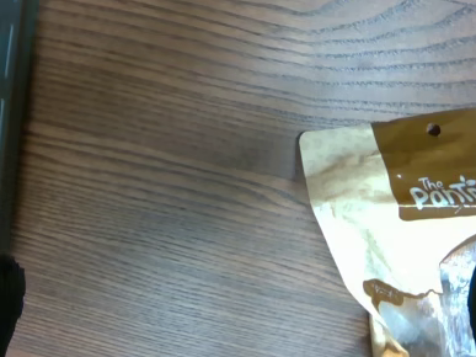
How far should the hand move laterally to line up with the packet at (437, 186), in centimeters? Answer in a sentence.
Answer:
The horizontal offset in the image from the tool tip to the packet at (437, 186) is 10.7 centimeters right.
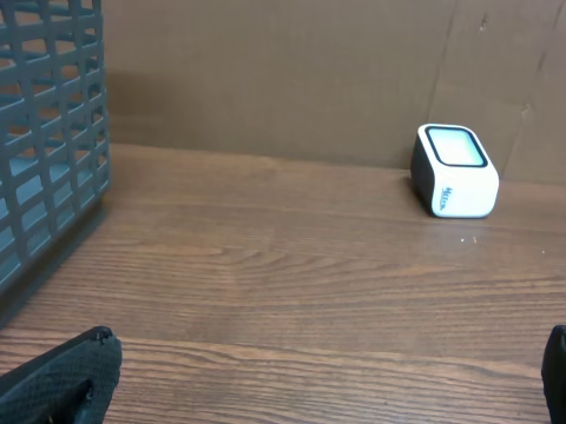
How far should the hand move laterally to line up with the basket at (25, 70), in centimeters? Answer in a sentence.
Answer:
The horizontal offset in the image from the tool tip to the basket at (25, 70) is 20.0 centimeters left.
